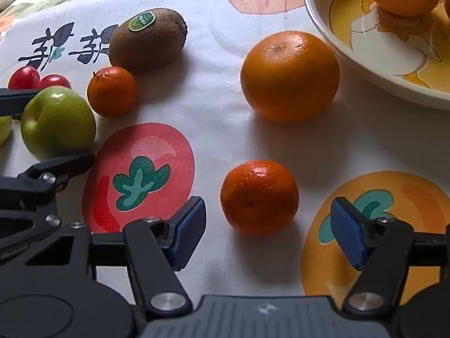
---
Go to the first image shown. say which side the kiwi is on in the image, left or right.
Left.
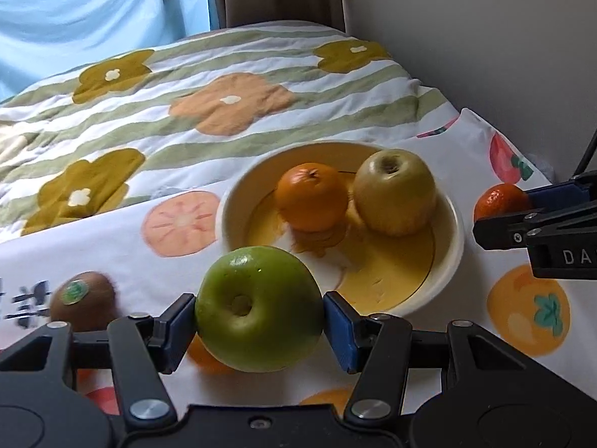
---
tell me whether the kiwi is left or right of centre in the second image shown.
Left.
